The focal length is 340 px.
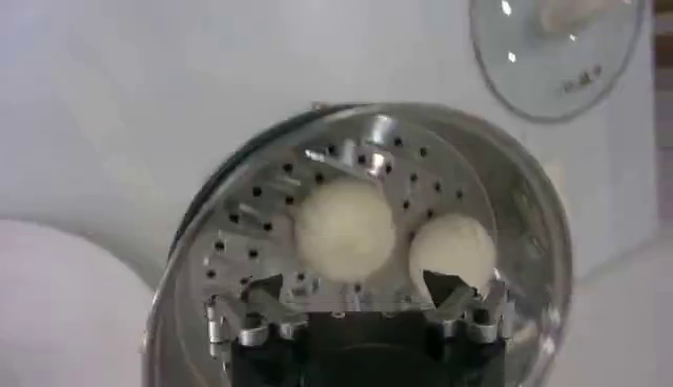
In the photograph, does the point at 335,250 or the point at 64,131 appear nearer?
the point at 335,250

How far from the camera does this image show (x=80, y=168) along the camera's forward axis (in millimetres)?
336

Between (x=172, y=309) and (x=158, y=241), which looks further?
(x=158, y=241)

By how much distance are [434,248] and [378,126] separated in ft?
0.34

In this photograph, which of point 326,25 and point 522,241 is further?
point 326,25

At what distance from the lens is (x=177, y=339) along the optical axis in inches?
9.53

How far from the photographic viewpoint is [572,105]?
19.24 inches

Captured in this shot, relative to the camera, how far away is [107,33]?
1.057 ft

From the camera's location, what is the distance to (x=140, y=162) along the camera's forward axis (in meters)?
0.35

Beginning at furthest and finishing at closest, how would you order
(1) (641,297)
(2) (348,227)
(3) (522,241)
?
(1) (641,297)
(3) (522,241)
(2) (348,227)

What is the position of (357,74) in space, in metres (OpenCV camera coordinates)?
(0.021, -0.144, 0.398)

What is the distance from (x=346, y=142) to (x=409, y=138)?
0.174 feet

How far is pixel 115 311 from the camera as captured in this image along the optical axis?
1.189 ft

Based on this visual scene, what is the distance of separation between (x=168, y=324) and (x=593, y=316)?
577mm

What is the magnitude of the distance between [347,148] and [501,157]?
0.11m

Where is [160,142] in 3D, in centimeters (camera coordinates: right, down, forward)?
(-18.5, -5.8, 35.3)

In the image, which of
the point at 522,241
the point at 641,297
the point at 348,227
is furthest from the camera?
the point at 641,297

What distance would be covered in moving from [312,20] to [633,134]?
53.6 cm

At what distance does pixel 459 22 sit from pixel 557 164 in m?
0.26

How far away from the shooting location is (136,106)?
341 millimetres

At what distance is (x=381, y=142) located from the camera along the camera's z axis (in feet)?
0.88

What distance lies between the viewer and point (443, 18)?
0.41 m

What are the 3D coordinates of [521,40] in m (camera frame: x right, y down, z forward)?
(0.239, -0.207, 0.446)
